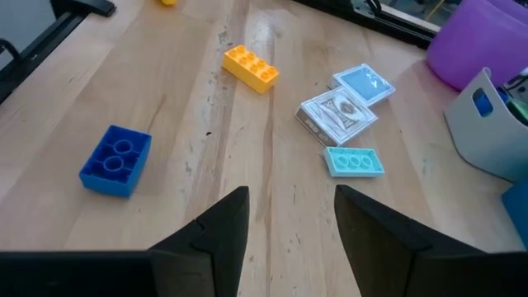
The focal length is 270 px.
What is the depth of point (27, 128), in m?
0.21
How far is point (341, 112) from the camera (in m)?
0.32
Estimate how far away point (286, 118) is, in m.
0.31
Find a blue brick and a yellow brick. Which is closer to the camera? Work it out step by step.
Blue brick: pixel (115, 160), depth ~ 19.3 cm
Yellow brick: pixel (250, 67), depth ~ 31.4 cm
Depths: 19.3 < 31.4
Closer: blue brick
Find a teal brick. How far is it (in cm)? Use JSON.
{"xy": [355, 161], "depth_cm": 29.1}
